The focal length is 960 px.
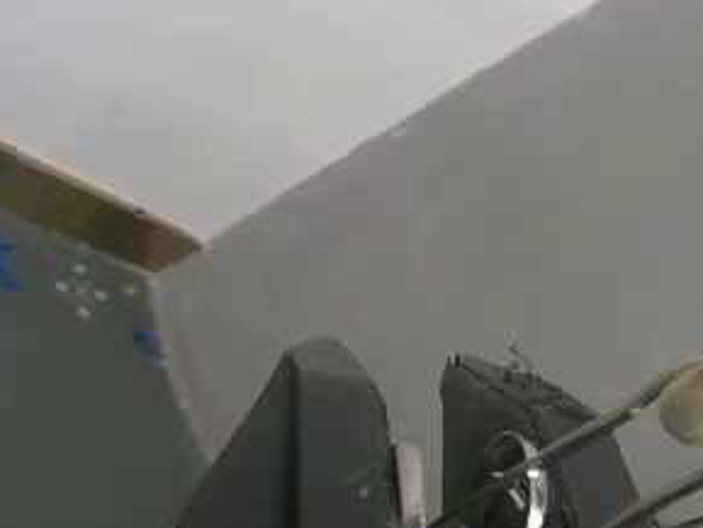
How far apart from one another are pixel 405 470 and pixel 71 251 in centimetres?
113.4

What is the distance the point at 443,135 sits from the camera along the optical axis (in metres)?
0.98

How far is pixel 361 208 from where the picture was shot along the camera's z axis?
103.6 cm

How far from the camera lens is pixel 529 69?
0.93 meters

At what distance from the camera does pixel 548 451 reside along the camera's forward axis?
77 mm

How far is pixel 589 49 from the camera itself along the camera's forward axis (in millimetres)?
897

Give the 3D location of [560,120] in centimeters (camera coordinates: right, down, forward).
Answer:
(19.2, -13.1, 90.3)

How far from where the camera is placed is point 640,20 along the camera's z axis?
2.867 ft

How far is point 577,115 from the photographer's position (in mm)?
893

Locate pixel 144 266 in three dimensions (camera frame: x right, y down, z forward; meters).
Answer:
(-0.276, 0.005, 1.265)

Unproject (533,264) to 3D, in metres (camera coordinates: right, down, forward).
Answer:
(0.166, 0.002, 0.890)

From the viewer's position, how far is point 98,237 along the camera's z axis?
124.0cm

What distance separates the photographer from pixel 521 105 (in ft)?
3.04
